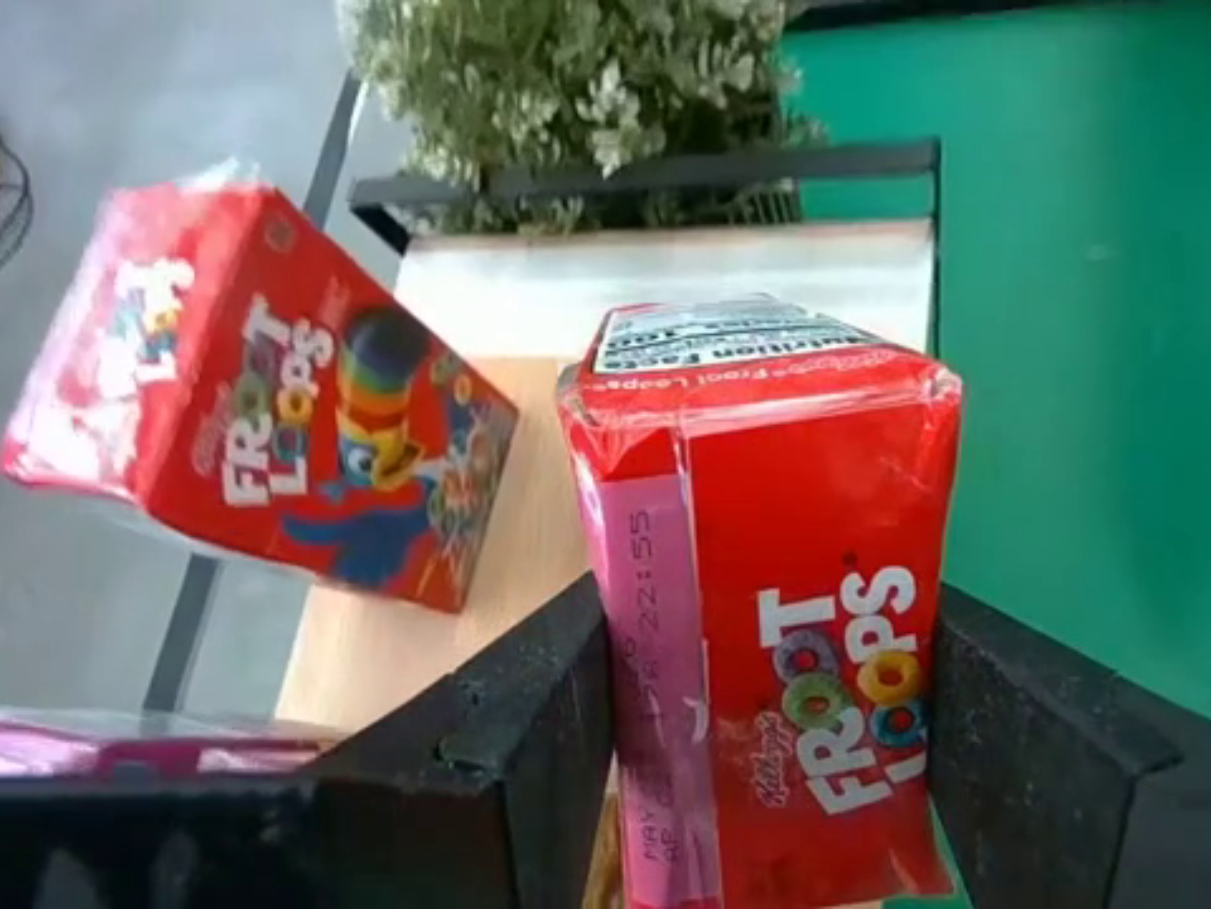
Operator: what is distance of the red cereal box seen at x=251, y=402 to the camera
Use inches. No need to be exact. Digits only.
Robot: 7
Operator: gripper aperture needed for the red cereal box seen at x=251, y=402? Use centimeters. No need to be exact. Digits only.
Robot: 7
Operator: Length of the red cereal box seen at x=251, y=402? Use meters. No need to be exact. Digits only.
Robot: 0.12
